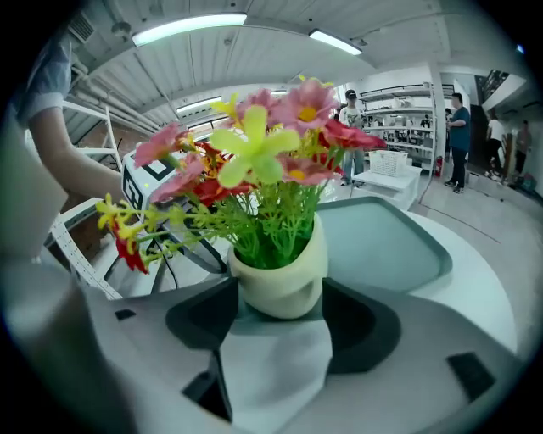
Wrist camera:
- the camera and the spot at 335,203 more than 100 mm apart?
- yes
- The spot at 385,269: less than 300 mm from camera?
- yes
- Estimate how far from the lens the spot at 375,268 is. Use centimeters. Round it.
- ~15 cm
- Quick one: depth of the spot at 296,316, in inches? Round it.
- ~5 in
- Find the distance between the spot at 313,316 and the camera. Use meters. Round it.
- ~0.12 m
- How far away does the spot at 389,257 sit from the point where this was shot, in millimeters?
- ~156 mm
